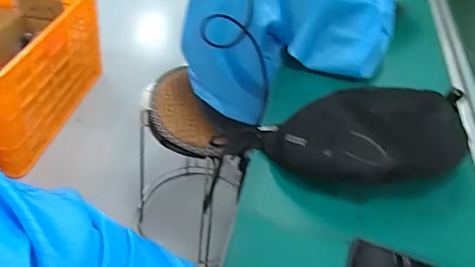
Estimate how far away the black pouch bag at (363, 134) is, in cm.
56.5
